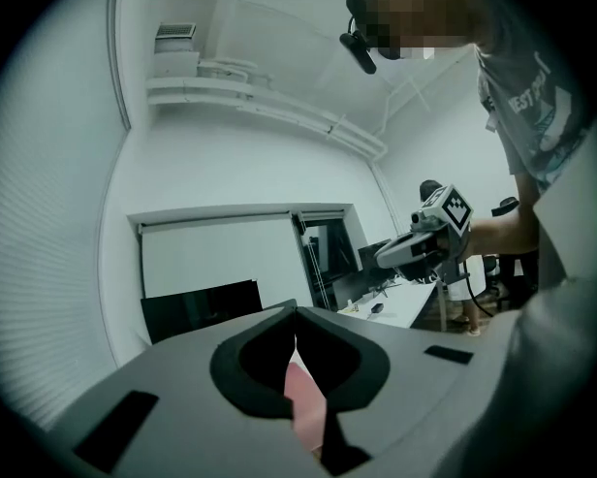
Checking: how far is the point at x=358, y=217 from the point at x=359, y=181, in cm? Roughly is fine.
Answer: About 77 centimeters
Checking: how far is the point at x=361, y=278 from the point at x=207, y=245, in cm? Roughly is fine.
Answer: About 135 centimeters
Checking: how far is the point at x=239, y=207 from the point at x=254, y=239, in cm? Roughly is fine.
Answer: About 29 centimeters
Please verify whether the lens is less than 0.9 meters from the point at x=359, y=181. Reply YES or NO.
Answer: NO
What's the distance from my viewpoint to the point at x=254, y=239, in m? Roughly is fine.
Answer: About 1.21 meters
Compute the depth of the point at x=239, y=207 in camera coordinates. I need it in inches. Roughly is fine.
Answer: About 44 inches
